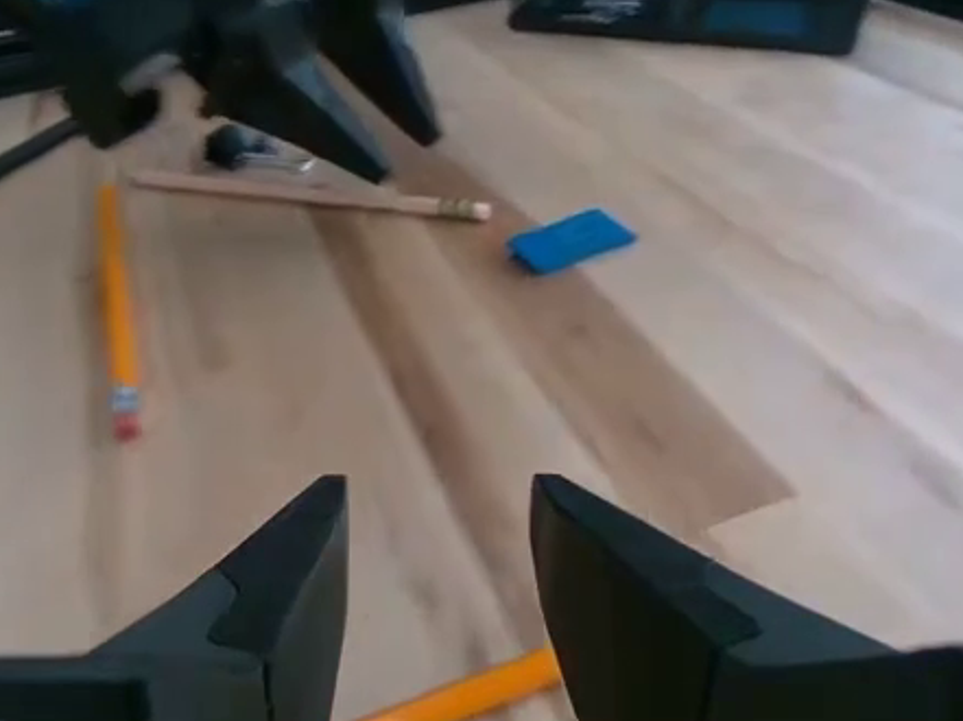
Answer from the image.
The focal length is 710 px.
**With a tolerance of 3cm, is the gripper pointed at the orange pencil near [440, 713]? (yes/no)**
no

**How far in front of the end effector tip, along its axis, is the orange pencil near [440, 713]?**
around 2.2cm

